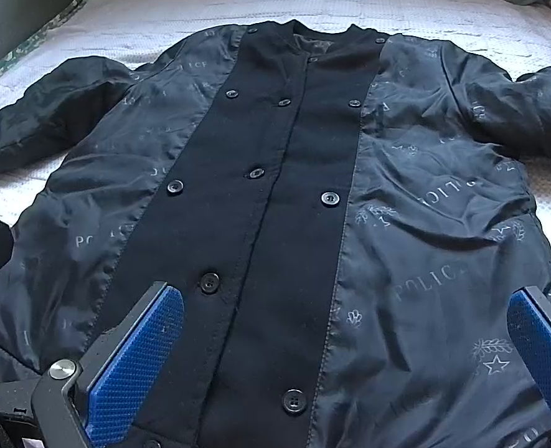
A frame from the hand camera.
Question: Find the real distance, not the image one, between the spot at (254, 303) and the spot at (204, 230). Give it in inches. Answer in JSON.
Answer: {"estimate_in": 3.3}

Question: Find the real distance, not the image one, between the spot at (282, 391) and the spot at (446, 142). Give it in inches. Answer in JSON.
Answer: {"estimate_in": 10.9}

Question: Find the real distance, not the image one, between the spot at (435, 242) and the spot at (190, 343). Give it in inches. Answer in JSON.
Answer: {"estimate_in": 7.5}

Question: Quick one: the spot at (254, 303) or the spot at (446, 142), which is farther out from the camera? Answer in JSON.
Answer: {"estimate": "spot at (446, 142)"}

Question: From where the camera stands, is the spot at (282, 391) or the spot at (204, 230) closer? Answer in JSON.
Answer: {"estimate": "spot at (282, 391)"}

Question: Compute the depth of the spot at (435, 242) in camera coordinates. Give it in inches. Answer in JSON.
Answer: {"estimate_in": 10.5}

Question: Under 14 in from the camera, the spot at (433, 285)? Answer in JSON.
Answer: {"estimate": true}

